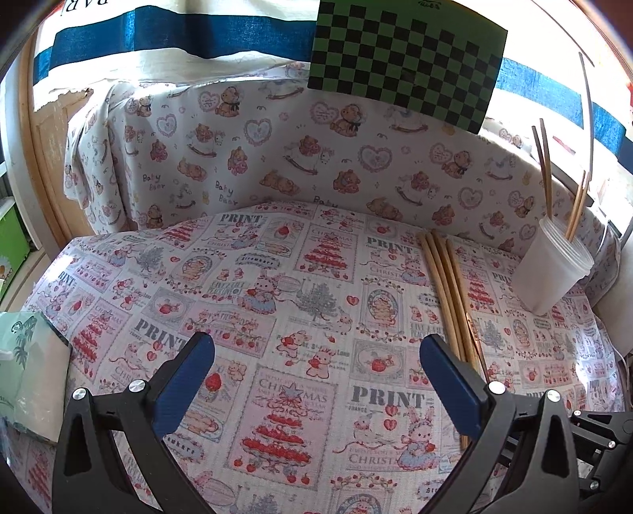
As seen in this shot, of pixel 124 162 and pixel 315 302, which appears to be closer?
pixel 315 302

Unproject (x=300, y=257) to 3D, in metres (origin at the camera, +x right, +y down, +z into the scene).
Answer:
(-0.014, -0.006, 0.228)

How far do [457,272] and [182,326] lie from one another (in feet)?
0.90

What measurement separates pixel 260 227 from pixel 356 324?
143 millimetres

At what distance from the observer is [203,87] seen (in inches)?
7.83

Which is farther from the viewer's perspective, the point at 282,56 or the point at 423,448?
the point at 282,56

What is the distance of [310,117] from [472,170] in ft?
0.63

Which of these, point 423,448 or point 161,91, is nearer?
point 423,448

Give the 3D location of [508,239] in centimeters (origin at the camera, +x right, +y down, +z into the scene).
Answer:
(28.9, -3.6, 27.7)

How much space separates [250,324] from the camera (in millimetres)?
170

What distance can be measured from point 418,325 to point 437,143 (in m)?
0.19

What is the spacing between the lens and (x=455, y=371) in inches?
2.91

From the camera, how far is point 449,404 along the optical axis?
0.07 metres

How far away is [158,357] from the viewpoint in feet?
0.47

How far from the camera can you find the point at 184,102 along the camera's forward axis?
0.21 m

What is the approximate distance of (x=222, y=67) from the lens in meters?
0.20

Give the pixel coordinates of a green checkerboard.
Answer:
(408, 63)

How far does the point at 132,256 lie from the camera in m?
0.21
